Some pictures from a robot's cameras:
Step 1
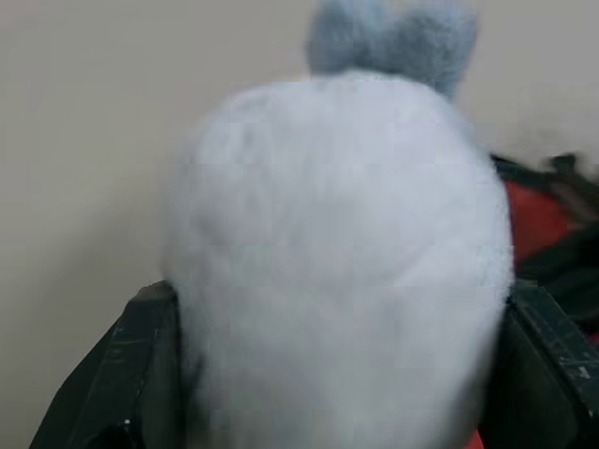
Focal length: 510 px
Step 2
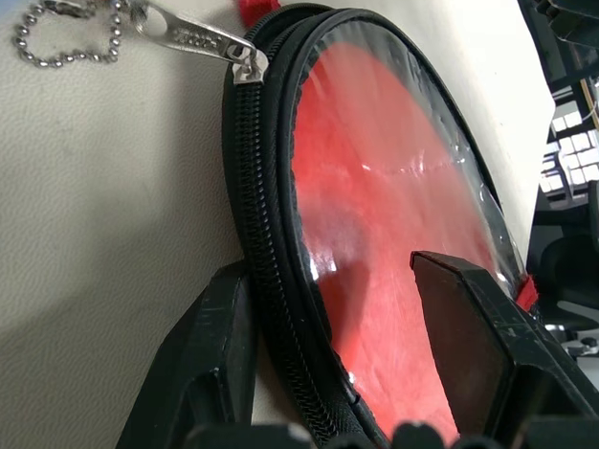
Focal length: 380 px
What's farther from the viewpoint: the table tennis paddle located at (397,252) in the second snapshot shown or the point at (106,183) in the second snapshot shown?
The table tennis paddle located at (397,252) in the second snapshot shown, it's more distant.
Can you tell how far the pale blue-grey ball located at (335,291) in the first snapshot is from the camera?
Close to 69 mm.
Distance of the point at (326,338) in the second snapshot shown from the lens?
Its depth is about 85 mm.
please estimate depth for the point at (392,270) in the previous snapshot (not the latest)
Depth: 70 mm.
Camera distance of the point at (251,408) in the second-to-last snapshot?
Somewhere near 72 mm.
